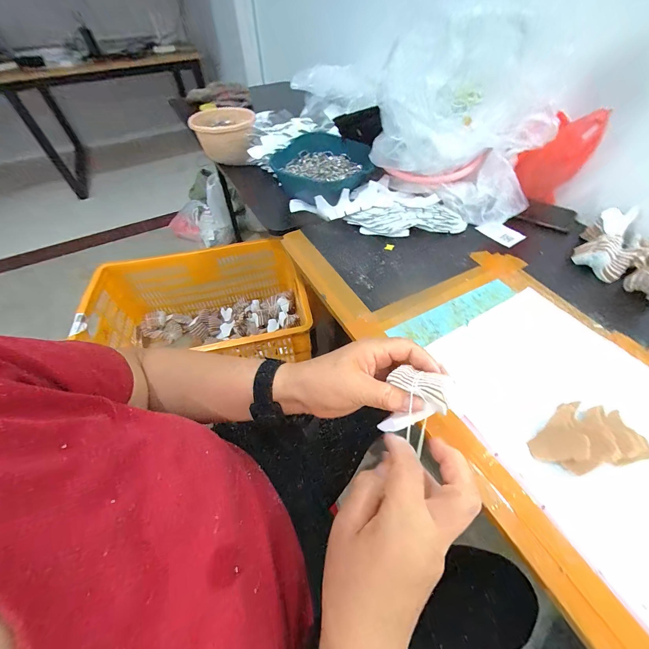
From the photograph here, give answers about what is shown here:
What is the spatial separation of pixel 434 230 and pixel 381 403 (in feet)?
1.523

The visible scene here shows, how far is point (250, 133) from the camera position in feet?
2.405

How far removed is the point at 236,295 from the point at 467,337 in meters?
0.822

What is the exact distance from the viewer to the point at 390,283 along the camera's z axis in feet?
1.672

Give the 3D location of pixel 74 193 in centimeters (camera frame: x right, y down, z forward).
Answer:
(-165.5, -86.6, 189.0)

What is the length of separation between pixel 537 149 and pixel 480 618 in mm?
788

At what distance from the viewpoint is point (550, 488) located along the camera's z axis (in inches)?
11.97

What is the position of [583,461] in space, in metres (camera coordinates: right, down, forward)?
(0.270, 0.143, 0.298)

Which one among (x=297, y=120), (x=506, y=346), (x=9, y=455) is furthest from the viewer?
(x=297, y=120)

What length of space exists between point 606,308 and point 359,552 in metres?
0.581

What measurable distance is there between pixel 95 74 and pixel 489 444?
8.010 ft

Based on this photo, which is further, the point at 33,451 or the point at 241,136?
the point at 241,136

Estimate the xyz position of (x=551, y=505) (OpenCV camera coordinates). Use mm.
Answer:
(236, 188, 297)

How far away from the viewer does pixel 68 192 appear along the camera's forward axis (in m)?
1.901

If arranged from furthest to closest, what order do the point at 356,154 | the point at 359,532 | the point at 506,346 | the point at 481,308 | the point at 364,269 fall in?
the point at 356,154 > the point at 364,269 > the point at 481,308 > the point at 506,346 > the point at 359,532

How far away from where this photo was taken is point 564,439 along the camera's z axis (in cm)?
31.5

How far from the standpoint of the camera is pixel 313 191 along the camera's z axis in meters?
0.656

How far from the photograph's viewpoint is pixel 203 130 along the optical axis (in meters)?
0.725

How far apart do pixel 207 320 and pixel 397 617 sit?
996mm

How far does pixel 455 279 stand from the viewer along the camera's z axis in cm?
51.4

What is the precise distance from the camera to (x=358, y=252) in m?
0.560

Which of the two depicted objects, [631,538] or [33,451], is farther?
[631,538]

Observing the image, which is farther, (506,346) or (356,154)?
(356,154)
